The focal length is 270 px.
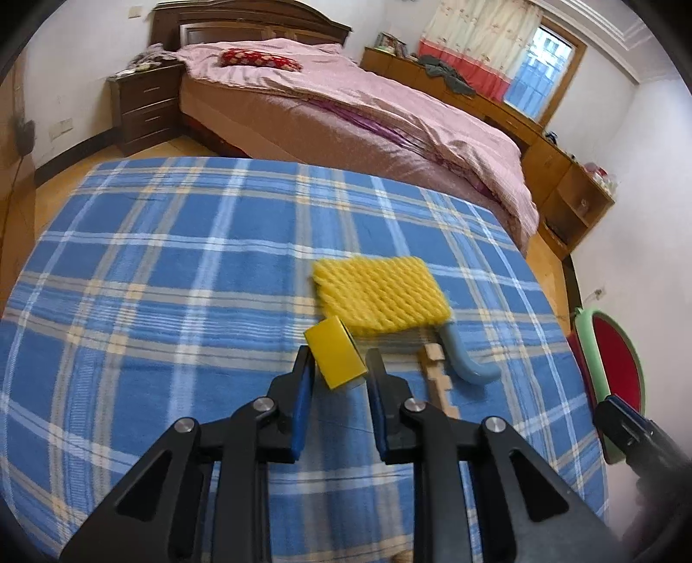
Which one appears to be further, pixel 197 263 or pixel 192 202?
pixel 192 202

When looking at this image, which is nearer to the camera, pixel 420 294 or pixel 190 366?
pixel 190 366

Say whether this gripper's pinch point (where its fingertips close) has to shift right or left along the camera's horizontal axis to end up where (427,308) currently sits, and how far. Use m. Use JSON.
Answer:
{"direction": "right", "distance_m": 0.051}

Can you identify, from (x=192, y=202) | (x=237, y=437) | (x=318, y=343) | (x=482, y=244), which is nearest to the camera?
(x=237, y=437)

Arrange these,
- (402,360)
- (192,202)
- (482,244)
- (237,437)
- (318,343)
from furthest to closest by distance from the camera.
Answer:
(482,244), (192,202), (402,360), (318,343), (237,437)

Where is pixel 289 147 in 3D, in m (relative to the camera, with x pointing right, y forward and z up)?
(-0.203, 0.893, 0.521)

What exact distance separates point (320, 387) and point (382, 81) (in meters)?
2.108

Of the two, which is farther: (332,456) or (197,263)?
(197,263)

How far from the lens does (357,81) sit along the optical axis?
119.8 centimetres

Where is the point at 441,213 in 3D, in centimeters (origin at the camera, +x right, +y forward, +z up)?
(11.7, 29.2, 8.6)

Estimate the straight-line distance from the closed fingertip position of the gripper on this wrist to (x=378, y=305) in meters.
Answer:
0.040

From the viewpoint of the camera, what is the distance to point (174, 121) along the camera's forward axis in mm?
1140

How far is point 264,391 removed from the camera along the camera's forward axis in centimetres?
12.5

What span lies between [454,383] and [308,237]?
15.0 cm

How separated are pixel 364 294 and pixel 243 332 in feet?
0.246

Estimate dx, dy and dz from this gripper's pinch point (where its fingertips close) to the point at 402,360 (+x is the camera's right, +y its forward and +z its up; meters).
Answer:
(0.037, 0.028, -0.012)

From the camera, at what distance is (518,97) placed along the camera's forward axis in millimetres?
2111

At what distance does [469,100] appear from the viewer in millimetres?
2137

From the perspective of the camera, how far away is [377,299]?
15.7 centimetres

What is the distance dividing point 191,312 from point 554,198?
2.893 meters

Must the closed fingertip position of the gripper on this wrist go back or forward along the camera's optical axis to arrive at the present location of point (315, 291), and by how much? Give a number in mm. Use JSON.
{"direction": "forward", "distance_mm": 43}

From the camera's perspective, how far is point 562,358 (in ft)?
0.674

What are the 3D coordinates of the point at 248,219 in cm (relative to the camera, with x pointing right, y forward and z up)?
(-7.5, 19.7, 5.3)

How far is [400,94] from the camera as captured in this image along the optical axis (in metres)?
1.264

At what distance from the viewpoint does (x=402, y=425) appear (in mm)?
73

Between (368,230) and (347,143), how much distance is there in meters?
0.675

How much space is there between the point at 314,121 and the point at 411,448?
950 millimetres
